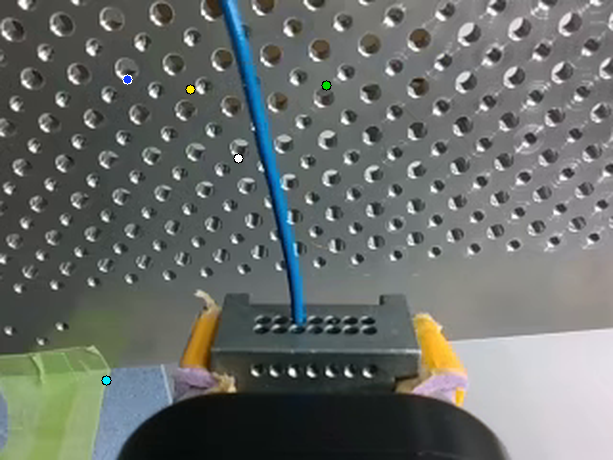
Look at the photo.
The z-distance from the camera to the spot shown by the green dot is 24.6 cm.
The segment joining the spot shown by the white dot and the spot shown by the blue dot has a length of 5.7 cm.
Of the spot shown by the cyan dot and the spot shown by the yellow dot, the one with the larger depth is the spot shown by the cyan dot.
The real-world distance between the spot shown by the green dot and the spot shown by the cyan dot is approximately 22.5 cm.
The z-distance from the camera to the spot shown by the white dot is 26.5 cm.
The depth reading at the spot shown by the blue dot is 24.3 cm.
